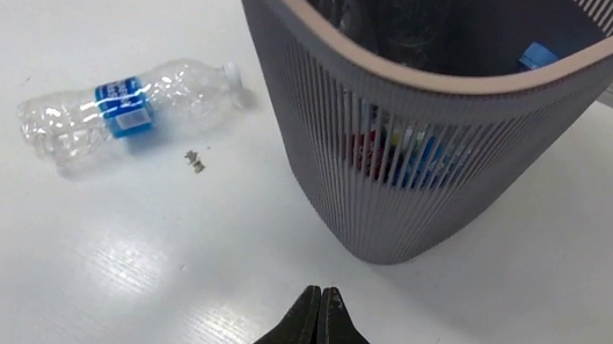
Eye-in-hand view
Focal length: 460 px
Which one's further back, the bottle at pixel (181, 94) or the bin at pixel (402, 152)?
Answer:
bottle
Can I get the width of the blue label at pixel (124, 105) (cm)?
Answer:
4.7
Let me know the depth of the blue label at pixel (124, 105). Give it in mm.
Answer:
460
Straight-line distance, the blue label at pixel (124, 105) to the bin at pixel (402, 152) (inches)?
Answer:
13.7
